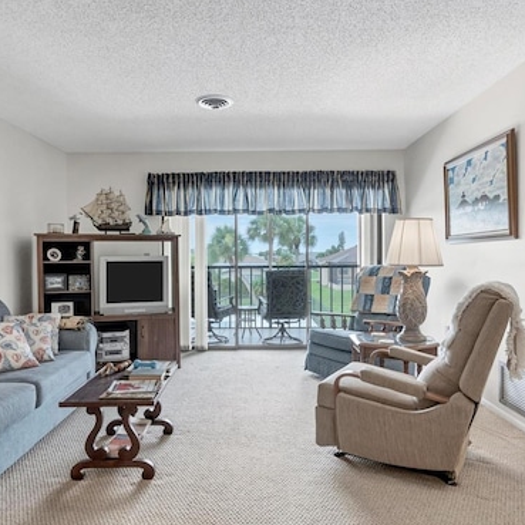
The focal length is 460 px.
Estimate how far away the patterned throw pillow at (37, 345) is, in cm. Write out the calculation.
Edges: (34, 322), (41, 363)
Physical span ≈ 29.7 cm
Span in the image = √((41 − 34)² + (363 − 322)²) = 42 px
Depth = focal length × physical span / span in the image = 460 × 29.7 / 42 = 325.3 cm
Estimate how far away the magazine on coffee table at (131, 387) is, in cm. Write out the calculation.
Edges: (103, 392), (159, 391)
Physical span ≈ 30.5 cm
Span in the image = √((159 − 103)² + (392 − 391)²) = 56 px
Depth = focal length × physical span / span in the image = 460 × 30.5 / 56 = 250.5 cm
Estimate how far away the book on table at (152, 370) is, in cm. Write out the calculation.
Edges: (127, 370), (174, 370)
Physical span ≈ 28.8 cm
Span in the image = 174 − 127 = 47 px
Depth = focal length × physical span / span in the image = 460 × 28.8 / 47 = 281.9 cm
